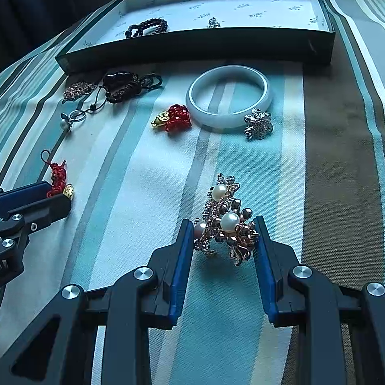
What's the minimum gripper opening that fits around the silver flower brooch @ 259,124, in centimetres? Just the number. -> 1.9
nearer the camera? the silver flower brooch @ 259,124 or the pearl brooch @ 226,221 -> pearl brooch
